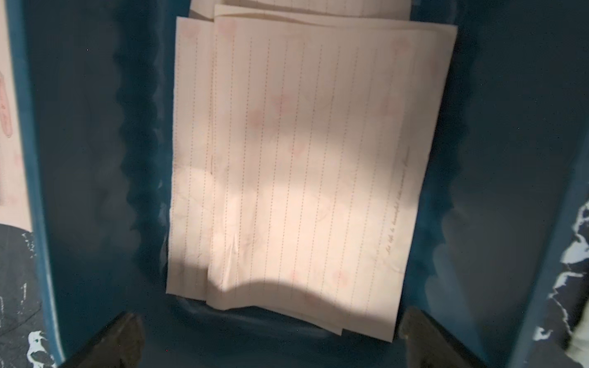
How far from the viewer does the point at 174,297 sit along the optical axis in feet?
0.523

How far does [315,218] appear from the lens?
0.143 m

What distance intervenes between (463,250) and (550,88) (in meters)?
0.062

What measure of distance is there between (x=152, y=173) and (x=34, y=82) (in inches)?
2.41

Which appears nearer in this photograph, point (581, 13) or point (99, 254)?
point (581, 13)

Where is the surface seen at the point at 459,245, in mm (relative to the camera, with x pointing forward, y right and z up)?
(123, 68, -23)

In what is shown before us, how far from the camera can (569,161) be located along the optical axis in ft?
0.268

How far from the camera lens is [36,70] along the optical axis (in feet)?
0.253

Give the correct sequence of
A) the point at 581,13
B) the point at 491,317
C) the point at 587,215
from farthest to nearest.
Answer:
the point at 587,215, the point at 491,317, the point at 581,13

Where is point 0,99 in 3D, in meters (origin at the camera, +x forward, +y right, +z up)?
(0.138, -0.163, 0.043)

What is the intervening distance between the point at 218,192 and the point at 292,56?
0.071 m

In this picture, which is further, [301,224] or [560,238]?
[301,224]

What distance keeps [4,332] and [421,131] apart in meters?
0.293

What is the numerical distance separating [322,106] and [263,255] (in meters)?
0.078

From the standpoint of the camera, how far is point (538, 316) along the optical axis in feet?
0.307

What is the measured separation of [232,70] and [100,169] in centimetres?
6.8

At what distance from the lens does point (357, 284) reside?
150 mm

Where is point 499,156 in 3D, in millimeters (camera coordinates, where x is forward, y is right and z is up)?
(105, 72, 9)

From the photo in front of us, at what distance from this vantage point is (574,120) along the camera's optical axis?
8.1 cm

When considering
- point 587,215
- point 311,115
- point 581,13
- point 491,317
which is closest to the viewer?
point 581,13

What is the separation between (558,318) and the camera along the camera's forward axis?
0.549ft

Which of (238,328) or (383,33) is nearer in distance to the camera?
(383,33)

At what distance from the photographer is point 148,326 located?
14.0 centimetres
